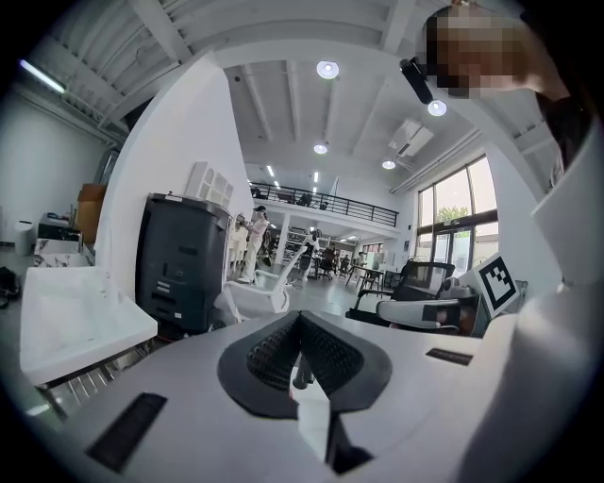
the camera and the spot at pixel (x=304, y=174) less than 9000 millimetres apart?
yes

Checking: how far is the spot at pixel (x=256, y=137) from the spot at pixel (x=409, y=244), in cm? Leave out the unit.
817.1

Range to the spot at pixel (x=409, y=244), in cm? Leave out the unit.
483.3

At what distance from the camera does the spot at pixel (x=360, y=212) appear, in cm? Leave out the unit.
592.4

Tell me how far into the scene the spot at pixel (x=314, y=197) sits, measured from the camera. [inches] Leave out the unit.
253.0

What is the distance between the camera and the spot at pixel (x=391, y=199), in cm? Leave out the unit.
577.9

